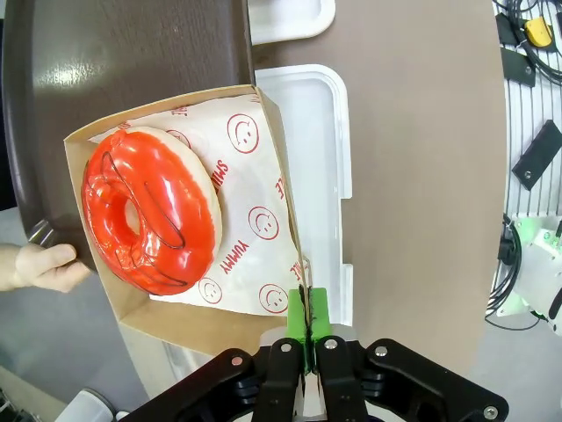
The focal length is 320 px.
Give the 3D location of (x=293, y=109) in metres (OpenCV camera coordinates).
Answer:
(0.018, -0.142, 0.414)

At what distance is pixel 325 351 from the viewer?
0.099 metres

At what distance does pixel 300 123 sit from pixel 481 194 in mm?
287

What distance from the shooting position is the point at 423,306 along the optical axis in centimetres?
47.5

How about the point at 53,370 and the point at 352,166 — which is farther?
the point at 53,370

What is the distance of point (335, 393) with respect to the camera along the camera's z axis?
0.248 feet

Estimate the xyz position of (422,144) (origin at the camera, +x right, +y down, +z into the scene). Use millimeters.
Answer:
(198, -97, 406)

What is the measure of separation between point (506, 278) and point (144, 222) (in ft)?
2.245

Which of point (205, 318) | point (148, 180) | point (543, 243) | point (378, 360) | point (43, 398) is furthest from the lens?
point (43, 398)

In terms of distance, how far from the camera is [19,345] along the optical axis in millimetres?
2337

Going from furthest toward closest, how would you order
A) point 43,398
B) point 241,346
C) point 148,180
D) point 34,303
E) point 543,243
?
point 43,398 > point 34,303 > point 543,243 > point 241,346 > point 148,180

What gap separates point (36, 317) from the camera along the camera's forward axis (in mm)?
2069

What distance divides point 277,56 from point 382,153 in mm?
198

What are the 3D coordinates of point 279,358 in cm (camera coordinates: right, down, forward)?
(0.0, 4.7, 9.8)

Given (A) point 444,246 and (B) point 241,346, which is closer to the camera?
(B) point 241,346

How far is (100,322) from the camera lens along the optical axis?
6.120ft

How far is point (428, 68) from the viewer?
37.3cm

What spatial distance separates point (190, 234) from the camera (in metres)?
0.132

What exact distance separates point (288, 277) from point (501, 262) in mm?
597

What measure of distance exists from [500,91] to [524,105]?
20.2 centimetres

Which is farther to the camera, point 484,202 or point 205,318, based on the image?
point 484,202

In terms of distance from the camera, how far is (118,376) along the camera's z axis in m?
2.024

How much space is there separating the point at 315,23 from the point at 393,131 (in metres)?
0.179
